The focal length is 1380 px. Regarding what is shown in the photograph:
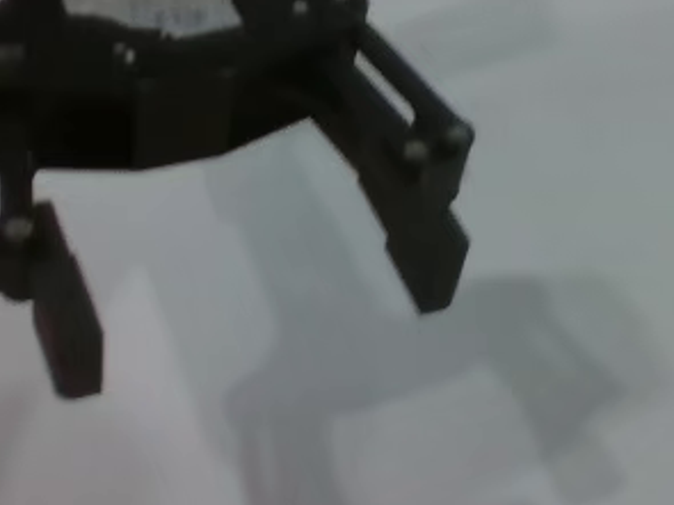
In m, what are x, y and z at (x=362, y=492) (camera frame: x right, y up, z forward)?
(0.006, -0.060, 0.348)

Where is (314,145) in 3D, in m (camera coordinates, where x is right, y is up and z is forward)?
(-0.008, 0.036, 0.463)

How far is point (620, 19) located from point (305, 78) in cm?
22.8

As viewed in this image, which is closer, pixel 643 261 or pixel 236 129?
pixel 236 129

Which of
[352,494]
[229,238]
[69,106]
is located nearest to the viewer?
[69,106]

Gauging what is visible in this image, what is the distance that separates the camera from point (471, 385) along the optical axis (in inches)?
14.52

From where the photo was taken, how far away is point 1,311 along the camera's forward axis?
427 mm

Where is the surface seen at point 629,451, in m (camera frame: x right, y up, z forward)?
(0.072, -0.049, 0.342)

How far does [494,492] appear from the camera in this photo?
0.340 m

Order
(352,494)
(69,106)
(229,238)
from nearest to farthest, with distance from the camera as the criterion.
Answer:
(69,106) < (352,494) < (229,238)

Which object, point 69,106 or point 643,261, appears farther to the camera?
point 643,261

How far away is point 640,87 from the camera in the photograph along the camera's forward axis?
453 millimetres

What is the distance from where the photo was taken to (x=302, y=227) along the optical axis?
0.431 meters

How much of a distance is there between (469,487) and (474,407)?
26mm

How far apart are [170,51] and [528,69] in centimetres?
22.6

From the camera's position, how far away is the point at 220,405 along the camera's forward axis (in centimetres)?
38.0

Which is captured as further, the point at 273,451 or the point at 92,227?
the point at 92,227

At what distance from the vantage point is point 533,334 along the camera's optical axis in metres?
0.378

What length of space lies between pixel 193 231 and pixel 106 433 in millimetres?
83

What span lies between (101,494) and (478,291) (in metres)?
0.118

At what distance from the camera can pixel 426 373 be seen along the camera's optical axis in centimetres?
37.5

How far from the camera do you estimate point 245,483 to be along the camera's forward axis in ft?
1.172

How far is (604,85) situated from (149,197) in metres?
0.156
